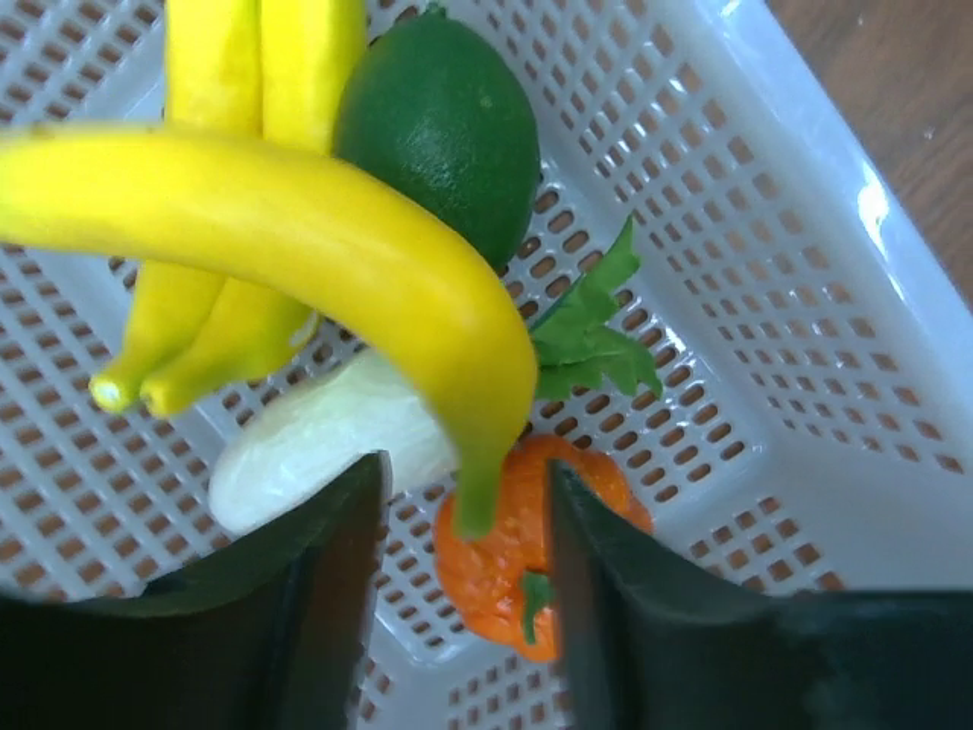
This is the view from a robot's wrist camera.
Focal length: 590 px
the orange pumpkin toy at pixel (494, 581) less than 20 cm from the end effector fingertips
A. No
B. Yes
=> B. Yes
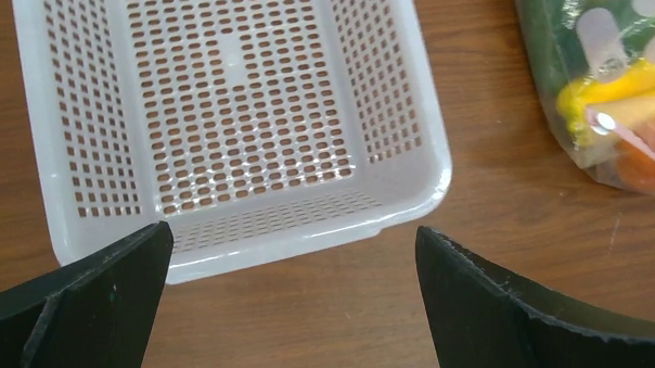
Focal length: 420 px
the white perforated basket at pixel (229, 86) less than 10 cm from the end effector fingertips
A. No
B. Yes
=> A. No
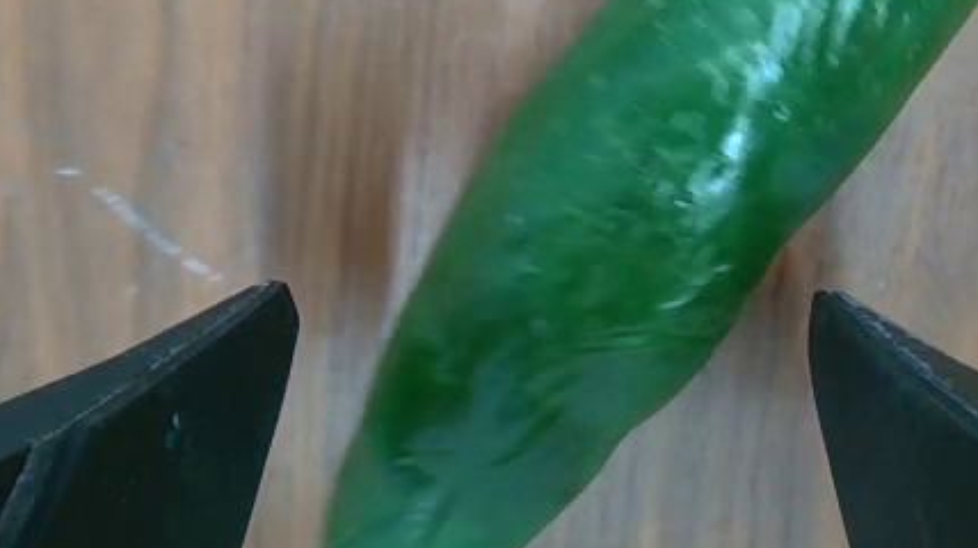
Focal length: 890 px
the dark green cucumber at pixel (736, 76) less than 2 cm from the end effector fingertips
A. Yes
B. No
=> B. No
